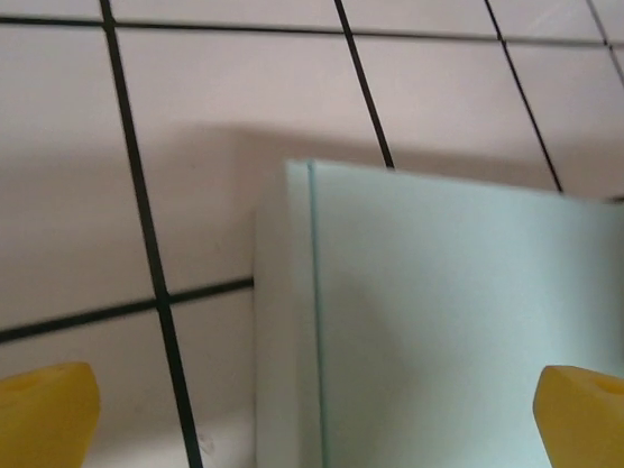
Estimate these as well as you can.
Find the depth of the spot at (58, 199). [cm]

13.4cm

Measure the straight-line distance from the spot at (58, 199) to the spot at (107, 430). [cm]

6.9cm

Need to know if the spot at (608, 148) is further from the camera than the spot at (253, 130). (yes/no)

yes

